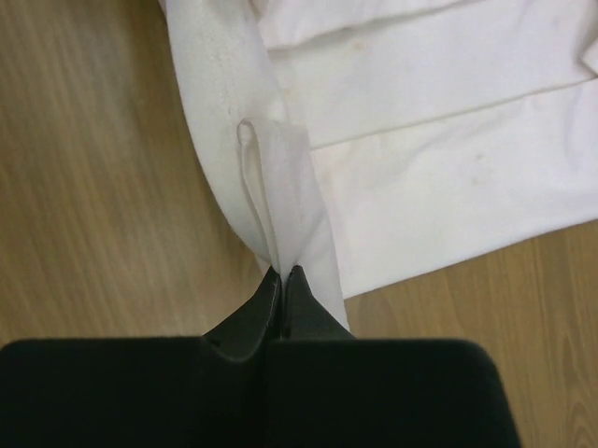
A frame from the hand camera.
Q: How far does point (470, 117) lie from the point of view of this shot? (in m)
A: 0.238 m.
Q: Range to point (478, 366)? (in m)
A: 0.033 m.
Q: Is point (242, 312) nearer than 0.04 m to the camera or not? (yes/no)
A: No.
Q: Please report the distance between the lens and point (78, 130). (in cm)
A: 20.5 cm.
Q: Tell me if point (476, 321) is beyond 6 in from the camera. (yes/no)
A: Yes.
